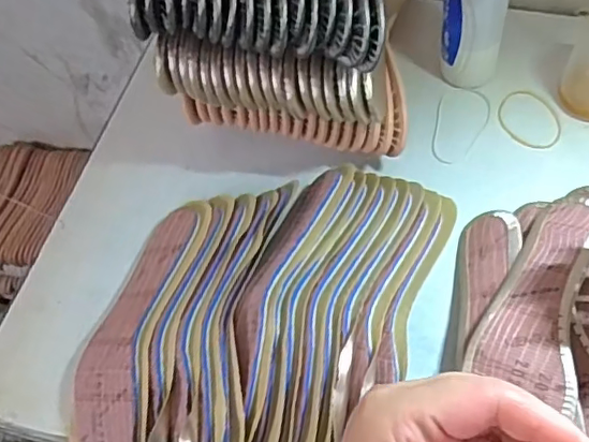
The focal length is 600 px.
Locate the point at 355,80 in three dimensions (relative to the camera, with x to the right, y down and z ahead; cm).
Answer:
(4.7, -10.5, 45.1)

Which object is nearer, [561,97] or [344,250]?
[344,250]

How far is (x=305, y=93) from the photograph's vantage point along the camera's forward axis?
460mm

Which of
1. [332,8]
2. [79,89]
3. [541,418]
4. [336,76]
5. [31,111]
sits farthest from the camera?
[31,111]

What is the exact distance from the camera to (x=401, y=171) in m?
0.546

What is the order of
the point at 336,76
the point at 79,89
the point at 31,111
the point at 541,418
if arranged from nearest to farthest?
the point at 541,418 → the point at 336,76 → the point at 79,89 → the point at 31,111

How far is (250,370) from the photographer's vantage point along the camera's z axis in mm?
426

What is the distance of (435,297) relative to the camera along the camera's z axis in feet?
1.597

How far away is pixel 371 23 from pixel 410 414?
27.7 centimetres

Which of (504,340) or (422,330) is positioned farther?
(422,330)

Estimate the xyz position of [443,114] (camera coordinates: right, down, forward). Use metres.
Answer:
(0.145, -0.104, 0.569)

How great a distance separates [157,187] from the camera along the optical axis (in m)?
0.605

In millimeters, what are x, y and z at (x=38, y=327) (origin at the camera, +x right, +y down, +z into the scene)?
(-217, 92, 547)

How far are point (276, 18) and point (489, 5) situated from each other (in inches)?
8.36

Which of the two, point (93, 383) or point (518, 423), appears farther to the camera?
point (93, 383)

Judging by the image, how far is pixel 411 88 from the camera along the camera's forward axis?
1.912 ft

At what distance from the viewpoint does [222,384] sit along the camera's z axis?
0.427m

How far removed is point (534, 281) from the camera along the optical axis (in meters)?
0.430

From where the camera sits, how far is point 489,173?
21.03 inches

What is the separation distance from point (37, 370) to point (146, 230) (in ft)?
0.493

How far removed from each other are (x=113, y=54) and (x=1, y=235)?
0.462 meters

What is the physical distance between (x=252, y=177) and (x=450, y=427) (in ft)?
1.311

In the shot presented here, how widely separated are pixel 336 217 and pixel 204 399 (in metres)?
0.172
